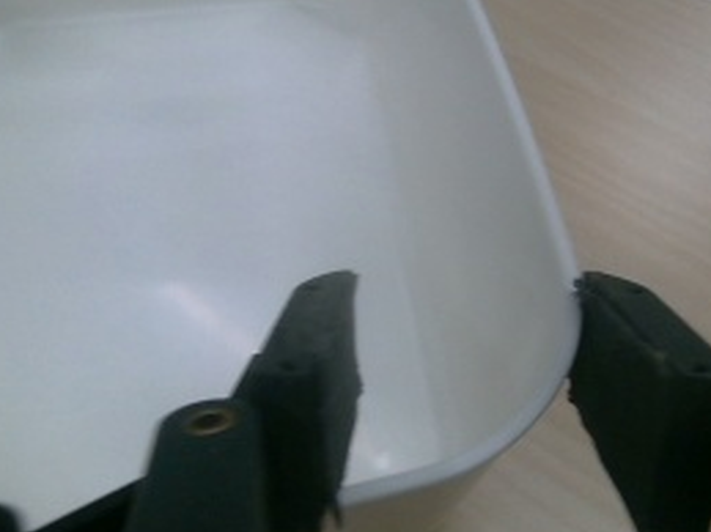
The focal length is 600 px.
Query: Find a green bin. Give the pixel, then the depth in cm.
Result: I can't see the green bin here.
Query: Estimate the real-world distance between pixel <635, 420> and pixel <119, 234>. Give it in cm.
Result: 19.9 cm
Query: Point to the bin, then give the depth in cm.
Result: <171, 223>, 23.0 cm
